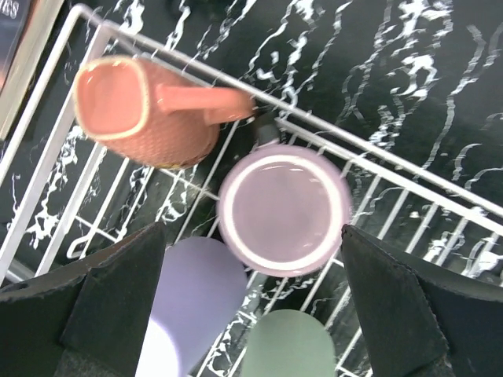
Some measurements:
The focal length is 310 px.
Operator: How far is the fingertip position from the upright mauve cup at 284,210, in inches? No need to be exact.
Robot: ~2 inches
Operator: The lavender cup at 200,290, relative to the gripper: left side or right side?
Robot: Left
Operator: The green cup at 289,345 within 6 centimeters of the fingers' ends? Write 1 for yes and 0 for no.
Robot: 0
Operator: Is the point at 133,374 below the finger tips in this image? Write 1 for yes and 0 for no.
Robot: 1
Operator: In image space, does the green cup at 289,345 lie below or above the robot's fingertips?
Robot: Below
